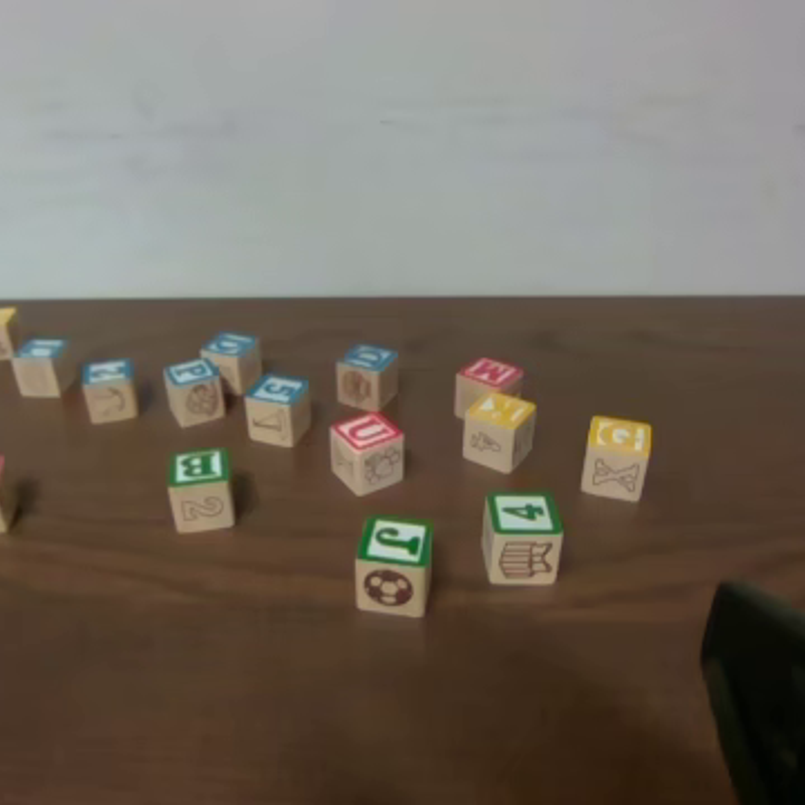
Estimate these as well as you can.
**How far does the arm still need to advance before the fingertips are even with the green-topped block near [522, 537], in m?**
0.192 m

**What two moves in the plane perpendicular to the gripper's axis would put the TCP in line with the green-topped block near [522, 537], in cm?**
Right 8.7 cm and down 11.6 cm

